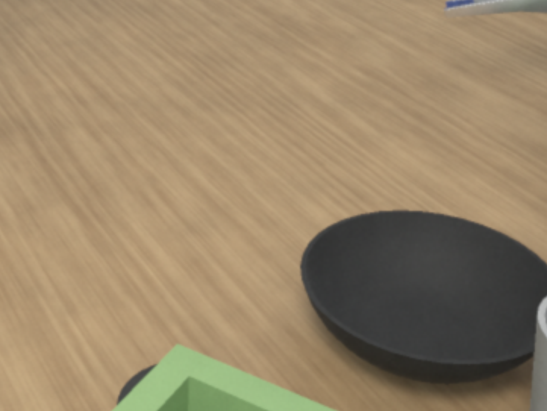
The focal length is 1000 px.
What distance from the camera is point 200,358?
1.229 feet

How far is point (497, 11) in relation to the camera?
78.9 cm

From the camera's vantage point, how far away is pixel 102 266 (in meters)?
0.625

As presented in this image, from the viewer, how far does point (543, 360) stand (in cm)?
46.3

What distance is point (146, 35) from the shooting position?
3.131 ft
